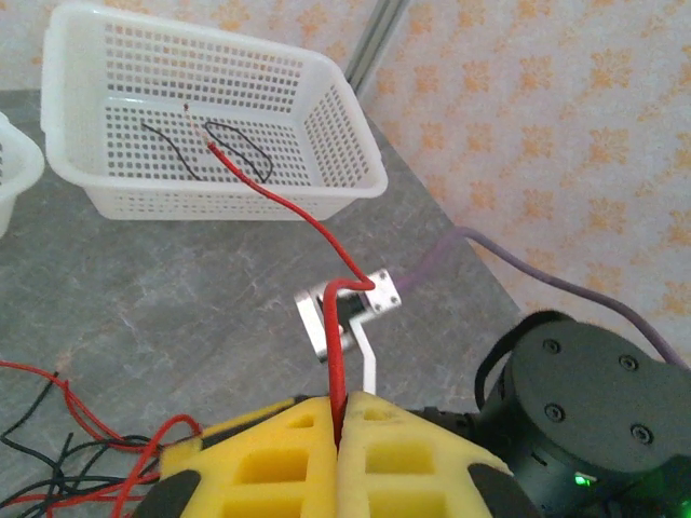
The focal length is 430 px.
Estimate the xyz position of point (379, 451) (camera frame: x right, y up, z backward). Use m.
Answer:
(0.006, -0.032, -0.070)

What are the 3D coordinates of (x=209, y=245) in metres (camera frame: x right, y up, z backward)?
(-0.150, 0.017, -0.490)

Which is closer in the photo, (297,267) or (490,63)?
(297,267)

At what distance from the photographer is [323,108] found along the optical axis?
0.613 m

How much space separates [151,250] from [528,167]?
53.6cm

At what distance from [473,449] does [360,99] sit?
33.23 inches

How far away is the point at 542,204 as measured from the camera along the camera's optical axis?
25.11 inches

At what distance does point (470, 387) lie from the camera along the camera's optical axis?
1.739 ft

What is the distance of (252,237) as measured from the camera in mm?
520

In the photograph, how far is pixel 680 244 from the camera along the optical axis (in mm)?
520

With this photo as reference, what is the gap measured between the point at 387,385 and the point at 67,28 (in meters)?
0.520

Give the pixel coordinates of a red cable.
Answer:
(288, 205)

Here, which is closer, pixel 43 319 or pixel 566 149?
pixel 43 319

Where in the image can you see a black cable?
[246,146]

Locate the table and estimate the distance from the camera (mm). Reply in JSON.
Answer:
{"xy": [140, 281], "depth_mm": 435}

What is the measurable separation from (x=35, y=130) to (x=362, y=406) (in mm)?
561

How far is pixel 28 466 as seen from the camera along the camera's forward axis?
0.323 meters

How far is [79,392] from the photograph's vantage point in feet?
1.188

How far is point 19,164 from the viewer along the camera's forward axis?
0.350 metres
